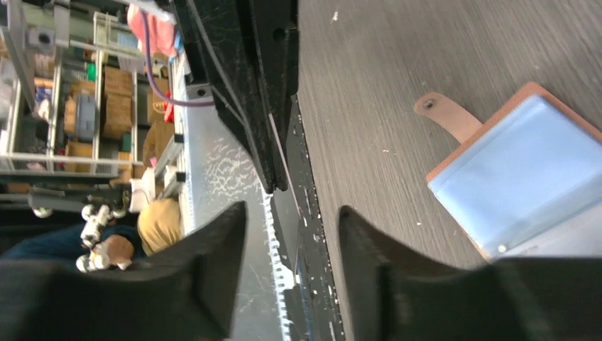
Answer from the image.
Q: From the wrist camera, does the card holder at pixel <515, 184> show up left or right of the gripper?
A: Right
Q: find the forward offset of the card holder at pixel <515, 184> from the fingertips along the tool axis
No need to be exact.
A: ~0.04 meters
